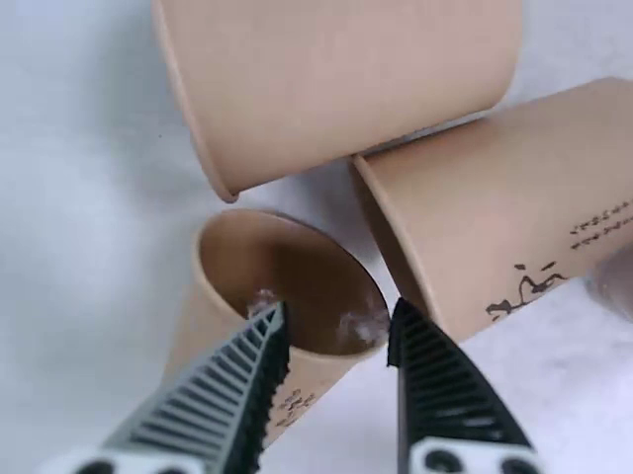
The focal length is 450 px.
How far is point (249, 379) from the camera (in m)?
0.101
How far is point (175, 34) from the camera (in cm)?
9.5
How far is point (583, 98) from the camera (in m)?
0.145
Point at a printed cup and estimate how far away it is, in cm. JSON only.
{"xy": [494, 227], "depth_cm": 12.2}
